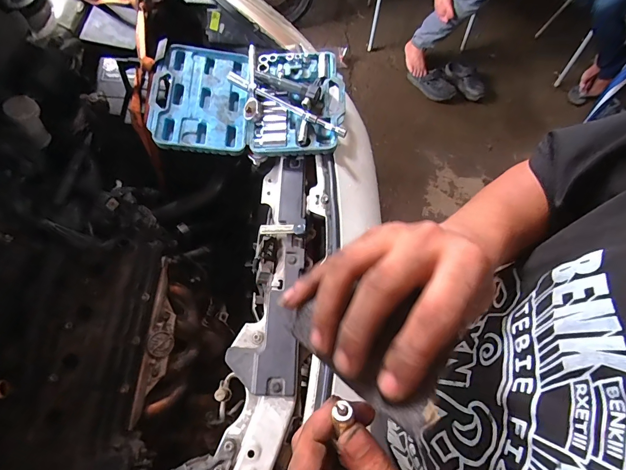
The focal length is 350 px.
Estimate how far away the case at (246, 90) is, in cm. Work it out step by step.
Edge pixels: (149, 95), (345, 106)
Physical size ~ 41.4 cm
Size in the image = sqrt((345 - 149)**2 + (106 - 95)**2) = 196 px
Distance from the camera = focal length * physical size / size in the image = 350 * 41.4 / 196 = 73.9 cm
